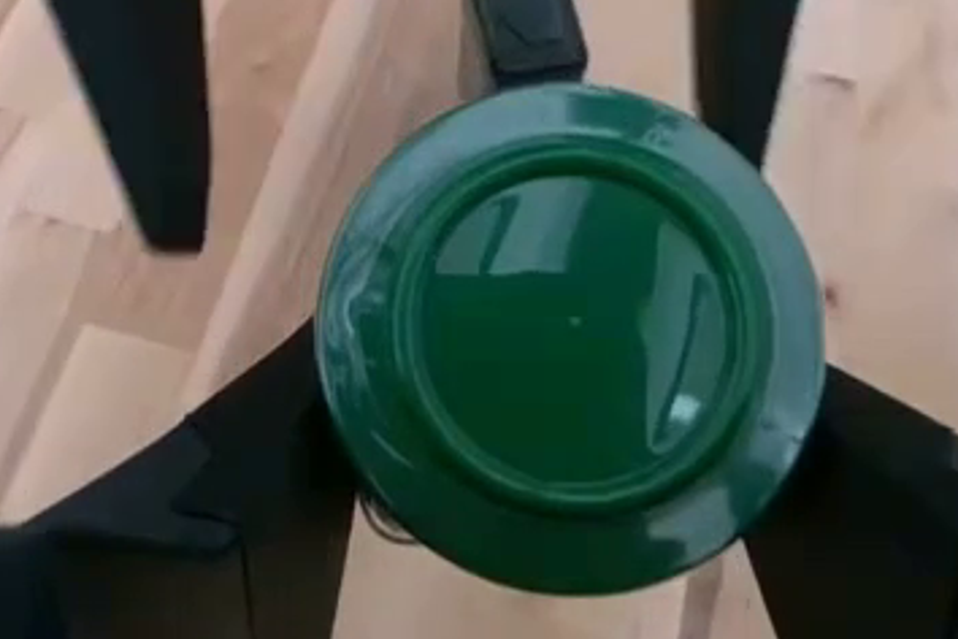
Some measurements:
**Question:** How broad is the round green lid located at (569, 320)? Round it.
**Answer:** 4 cm

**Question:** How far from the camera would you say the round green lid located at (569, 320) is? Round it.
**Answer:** 8 cm

